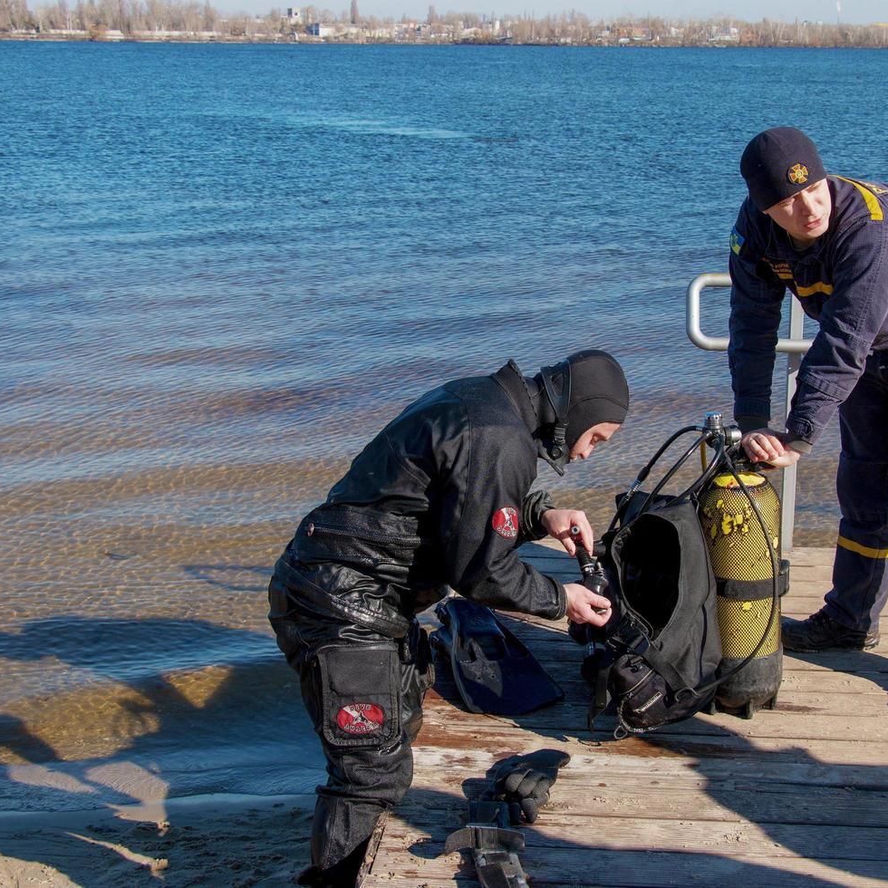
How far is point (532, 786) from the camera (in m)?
2.98
